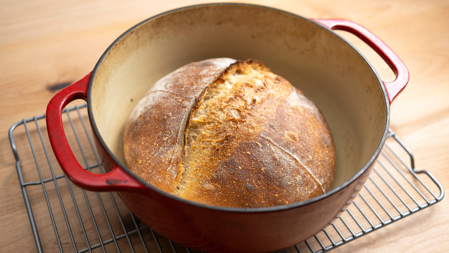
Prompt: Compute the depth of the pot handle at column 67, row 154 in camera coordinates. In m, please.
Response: From the viewpoint of this photo, the pot handle at column 67, row 154 is 0.345m away.

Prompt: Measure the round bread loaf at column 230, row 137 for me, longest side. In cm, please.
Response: The longest visible dimension of the round bread loaf at column 230, row 137 is 21.4cm.

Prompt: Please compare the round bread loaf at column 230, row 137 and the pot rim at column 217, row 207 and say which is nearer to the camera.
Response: Of the pot rim at column 217, row 207 and the round bread loaf at column 230, row 137, the one nearer the lens is the pot rim.

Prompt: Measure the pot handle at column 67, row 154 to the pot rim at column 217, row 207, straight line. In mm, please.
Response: The pot rim at column 217, row 207 lies at a distance from the pot handle at column 67, row 154 of about 135mm.

